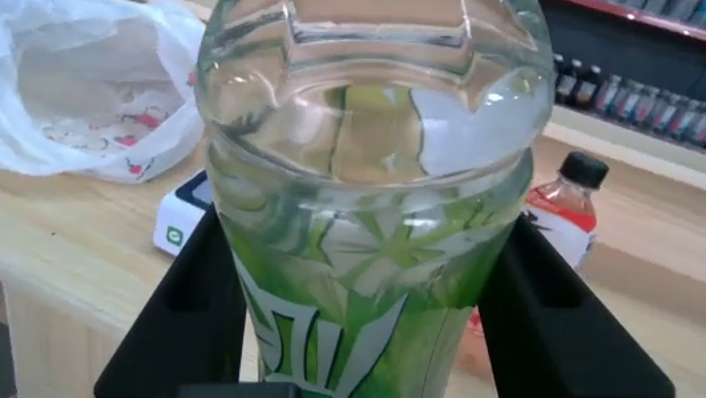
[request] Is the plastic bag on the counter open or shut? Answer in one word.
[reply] Open
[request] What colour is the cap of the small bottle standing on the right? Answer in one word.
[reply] Black
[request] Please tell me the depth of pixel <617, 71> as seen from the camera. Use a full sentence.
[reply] Seen from the camera, pixel <617, 71> lies at a depth of 201.5 cm.
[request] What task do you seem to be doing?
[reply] You seem to be picking up or moving a clear plastic bottle with a green label.
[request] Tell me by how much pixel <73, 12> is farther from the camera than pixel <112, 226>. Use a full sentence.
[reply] The offset in depth of pixel <73, 12> relative to pixel <112, 226> is 16.2 cm.
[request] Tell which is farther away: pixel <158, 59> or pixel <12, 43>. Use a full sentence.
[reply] Between pixel <158, 59> and pixel <12, 43>, the object deeper in the scene is pixel <158, 59>.
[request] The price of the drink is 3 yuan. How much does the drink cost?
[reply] 3 yuan
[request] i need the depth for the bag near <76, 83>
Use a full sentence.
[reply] The bag near <76, 83> has a depth from the camera of 69.0 cm.
